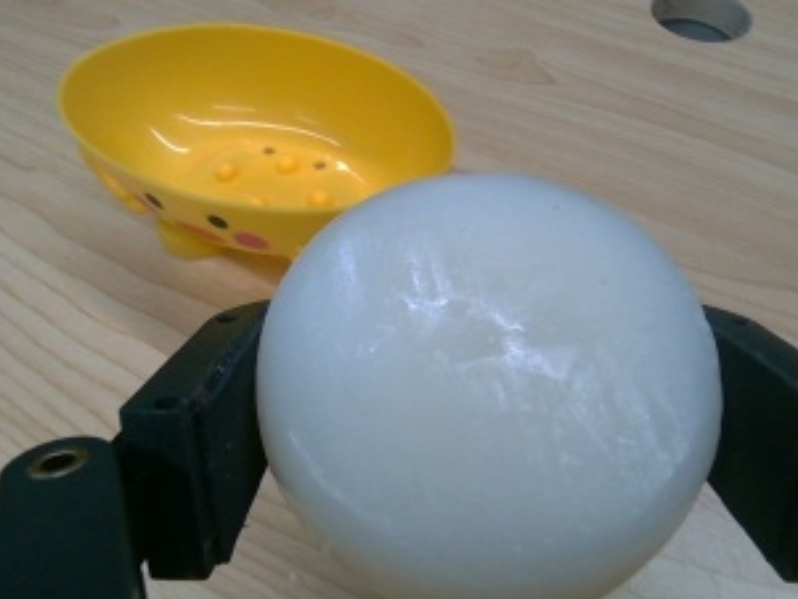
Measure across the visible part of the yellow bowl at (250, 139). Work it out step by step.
Actual size ≈ 8.6 cm
Edges: (123, 204), (361, 53)
Size in pixels = √((361 - 123)² + (204 - 53)²) = 282 px
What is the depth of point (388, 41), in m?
0.281
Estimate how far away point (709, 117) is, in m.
0.251
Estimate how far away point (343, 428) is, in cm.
7.0
